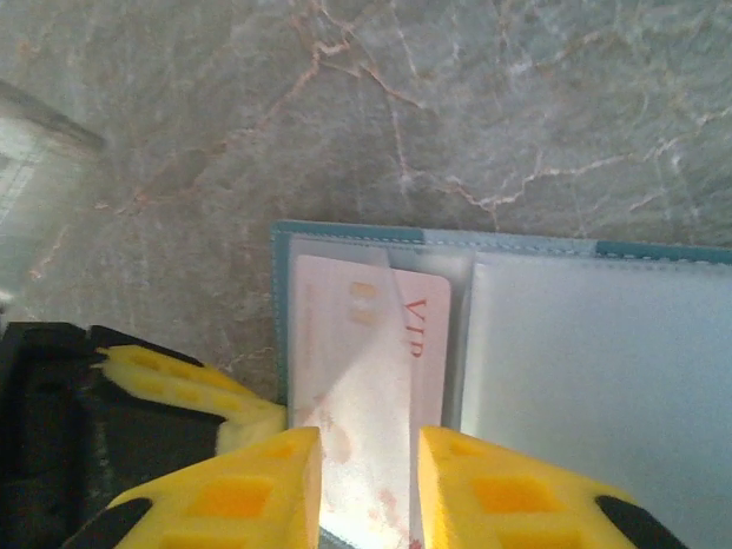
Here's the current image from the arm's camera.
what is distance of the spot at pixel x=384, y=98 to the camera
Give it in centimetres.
13.1 centimetres
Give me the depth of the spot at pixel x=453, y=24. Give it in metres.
0.117 metres
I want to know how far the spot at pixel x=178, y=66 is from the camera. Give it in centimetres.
19.3 centimetres
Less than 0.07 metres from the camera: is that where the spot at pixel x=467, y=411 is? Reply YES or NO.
NO
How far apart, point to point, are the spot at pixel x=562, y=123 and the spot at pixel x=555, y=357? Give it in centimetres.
5.4 centimetres
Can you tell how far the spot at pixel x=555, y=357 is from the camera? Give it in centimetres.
10.7 centimetres
